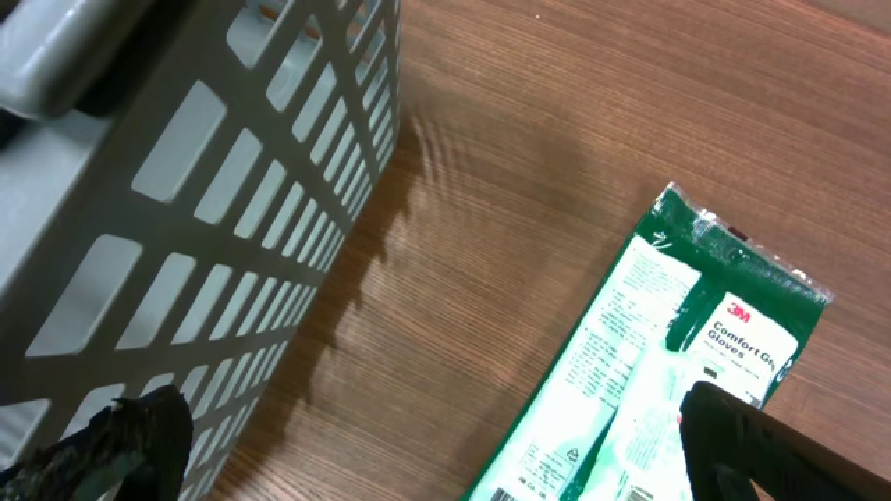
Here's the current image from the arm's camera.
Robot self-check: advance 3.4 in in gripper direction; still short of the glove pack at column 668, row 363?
Yes.

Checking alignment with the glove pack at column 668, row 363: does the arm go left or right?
Measured against the claw, the glove pack at column 668, row 363 lies right.

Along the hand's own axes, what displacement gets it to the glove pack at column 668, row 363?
The hand-frame displacement from the fingertips to the glove pack at column 668, row 363 is 5.4 in to the right, 4.5 in down and 5.9 in forward.

